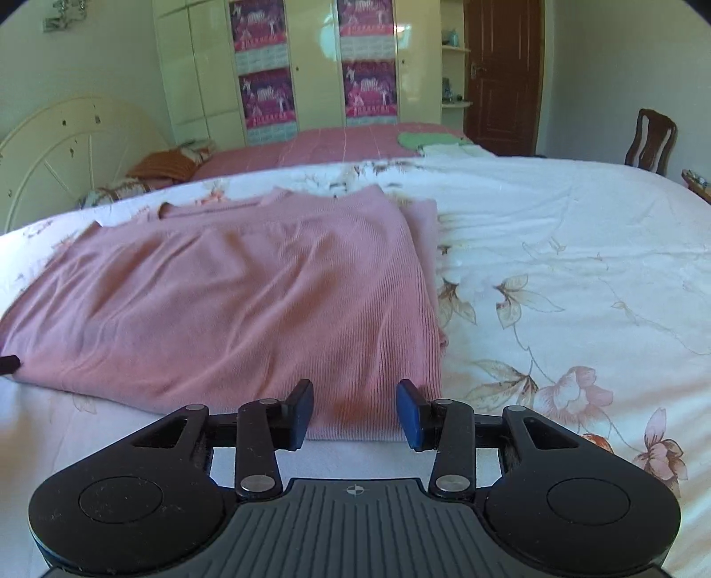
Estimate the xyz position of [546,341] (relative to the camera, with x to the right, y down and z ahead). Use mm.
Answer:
(124, 21, 194)

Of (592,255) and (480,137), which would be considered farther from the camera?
(480,137)

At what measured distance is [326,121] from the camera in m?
2.081

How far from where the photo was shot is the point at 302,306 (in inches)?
8.80

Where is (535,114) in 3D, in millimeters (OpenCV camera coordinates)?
(1677, -1831, 2415)

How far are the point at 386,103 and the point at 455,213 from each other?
2178 millimetres

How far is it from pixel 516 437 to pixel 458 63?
297.5cm

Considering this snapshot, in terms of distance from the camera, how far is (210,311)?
0.749 ft

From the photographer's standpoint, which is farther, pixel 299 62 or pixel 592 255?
pixel 299 62

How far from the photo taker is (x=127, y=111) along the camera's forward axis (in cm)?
133.8

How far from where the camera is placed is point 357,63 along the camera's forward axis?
1.820 m

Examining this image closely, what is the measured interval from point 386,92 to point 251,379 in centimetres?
238.5

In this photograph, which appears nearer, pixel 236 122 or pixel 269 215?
pixel 269 215

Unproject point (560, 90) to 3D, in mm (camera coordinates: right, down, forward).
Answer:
(1812, -1954, 2085)

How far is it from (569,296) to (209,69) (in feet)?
8.276

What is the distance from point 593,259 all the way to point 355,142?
4.589 feet

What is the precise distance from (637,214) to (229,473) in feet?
1.705

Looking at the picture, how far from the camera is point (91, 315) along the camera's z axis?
231mm

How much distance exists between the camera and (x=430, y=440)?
3.73 inches

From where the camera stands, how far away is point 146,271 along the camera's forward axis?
10.64 inches

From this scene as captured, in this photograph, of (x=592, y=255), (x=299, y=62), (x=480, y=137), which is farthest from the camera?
(x=480, y=137)

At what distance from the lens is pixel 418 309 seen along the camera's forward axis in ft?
0.681

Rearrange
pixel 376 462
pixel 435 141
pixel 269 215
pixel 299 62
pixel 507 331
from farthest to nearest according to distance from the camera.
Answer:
1. pixel 299 62
2. pixel 435 141
3. pixel 269 215
4. pixel 507 331
5. pixel 376 462
